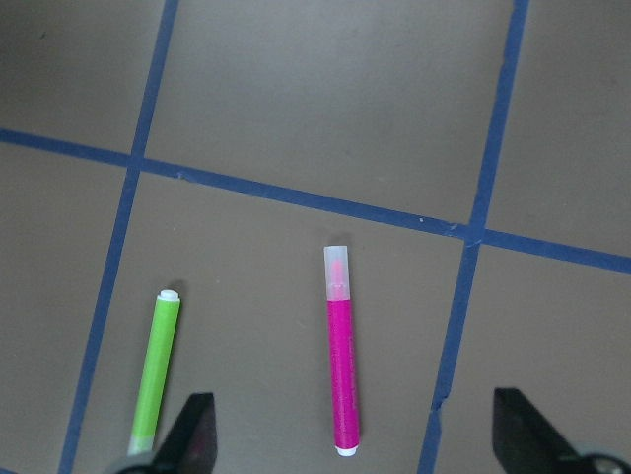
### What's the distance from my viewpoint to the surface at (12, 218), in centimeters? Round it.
It's about 34 centimeters away.

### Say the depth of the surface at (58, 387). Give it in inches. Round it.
The camera is 13 inches from the surface at (58, 387).

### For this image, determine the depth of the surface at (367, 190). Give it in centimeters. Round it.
It's 31 centimeters away.

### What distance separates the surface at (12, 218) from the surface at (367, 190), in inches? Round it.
Roughly 10 inches in a straight line.

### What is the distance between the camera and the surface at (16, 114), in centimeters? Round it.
Its depth is about 34 centimeters.

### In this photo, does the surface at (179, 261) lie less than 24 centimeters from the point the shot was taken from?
No.

